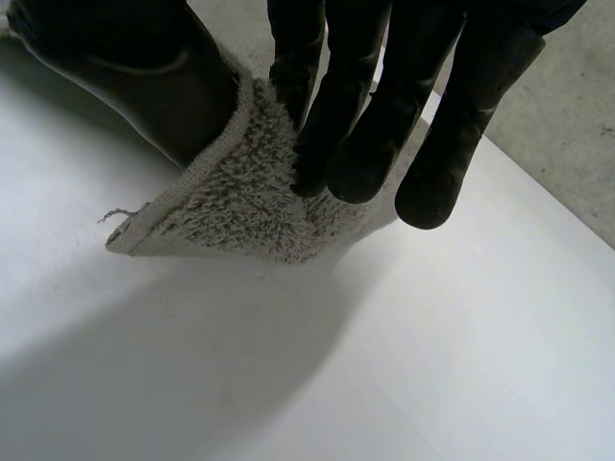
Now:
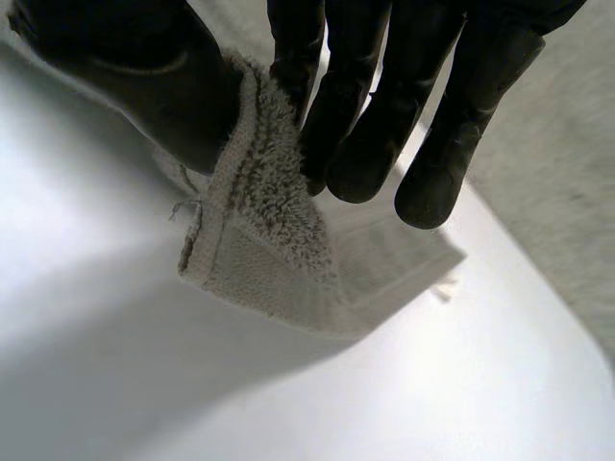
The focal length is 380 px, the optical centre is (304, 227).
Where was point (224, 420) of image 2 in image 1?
[305, 380]
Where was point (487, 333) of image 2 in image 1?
[545, 277]
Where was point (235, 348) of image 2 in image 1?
[301, 304]
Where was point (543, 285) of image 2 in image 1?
[583, 230]
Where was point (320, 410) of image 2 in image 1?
[402, 363]
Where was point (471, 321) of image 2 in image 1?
[526, 265]
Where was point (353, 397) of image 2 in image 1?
[431, 347]
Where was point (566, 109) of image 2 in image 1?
[584, 40]
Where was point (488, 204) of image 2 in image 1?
[512, 155]
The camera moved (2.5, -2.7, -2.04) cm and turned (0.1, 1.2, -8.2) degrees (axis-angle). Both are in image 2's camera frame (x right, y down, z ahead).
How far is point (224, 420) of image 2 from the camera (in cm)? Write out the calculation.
Same point in image 1: (305, 380)
Lens distortion: small
Corrected for the turn = (305, 380) rotated by (-0.1, -1.2, 8.2) degrees = (275, 379)
Disparity in x = 275 - 224 = 51 px
Pixels from centre = 275 - 304 = -29 px
Depth = (focal length * move right - pixels from centre * move ahead) / disparity = (380 * 2.5 - (-29) * (-2.04)) / 51 = (950 - 59.16) / 51 = 890.84 / 51 = 17.5 cm
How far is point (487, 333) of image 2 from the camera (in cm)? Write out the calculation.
Same point in image 1: (545, 277)
Lens distortion: small
Corrected for the turn = (545, 277) rotated by (-0.1, -1.2, 8.2) degrees = (525, 310)
Disparity in x = 525 - 487 = 38 px
Pixels from centre = 525 - 304 = 221 px
Depth = (focal length * move right - pixels from centre * move ahead) / disparity = (380 * 2.5 - 221 * (-2.04)) / 38 = (950 - (-450.84)) / 38 = 1400.84 / 38 = 36.9 cm
